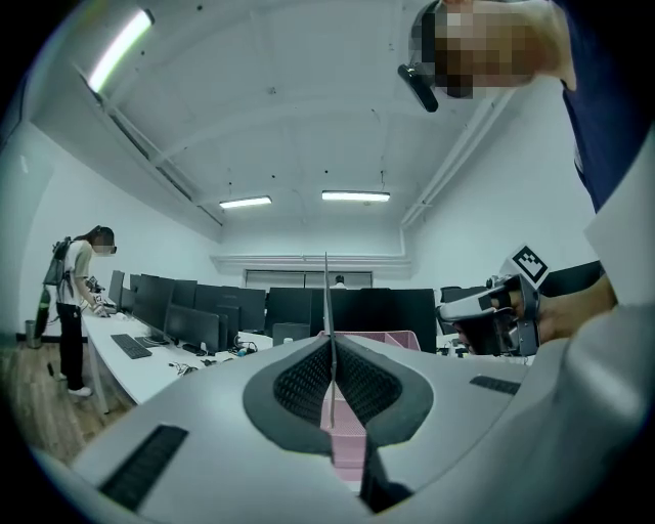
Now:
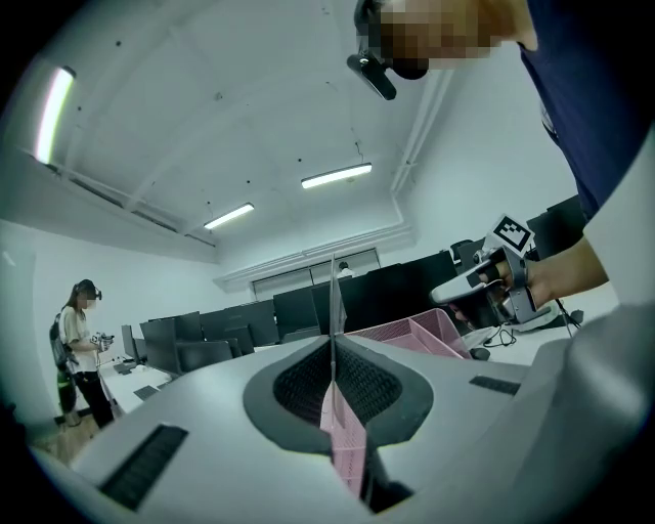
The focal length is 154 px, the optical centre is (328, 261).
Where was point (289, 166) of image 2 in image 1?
[314, 174]
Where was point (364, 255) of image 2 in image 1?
[360, 276]
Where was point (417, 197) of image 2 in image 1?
[423, 235]
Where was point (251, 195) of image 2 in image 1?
[272, 190]
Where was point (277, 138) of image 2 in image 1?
[313, 146]
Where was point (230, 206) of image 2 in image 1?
[250, 193]
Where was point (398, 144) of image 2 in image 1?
[419, 183]
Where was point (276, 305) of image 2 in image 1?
[269, 297]
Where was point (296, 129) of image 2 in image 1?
[332, 143]
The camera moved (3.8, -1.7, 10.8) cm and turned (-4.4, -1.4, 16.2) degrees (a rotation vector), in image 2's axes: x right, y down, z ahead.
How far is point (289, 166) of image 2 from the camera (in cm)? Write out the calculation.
In image 1: (314, 174)
Lens distortion: too large to triangulate
Estimated depth: about 246.0 cm
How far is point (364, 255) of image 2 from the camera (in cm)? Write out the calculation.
In image 1: (360, 276)
Lens distortion: small
Corrected for the turn = (360, 276) rotated by (4.4, 1.4, -16.2) degrees = (365, 254)
Disparity in x = 365 - 364 = 1 px, too small to triangulate
Estimated depth: about 366.4 cm
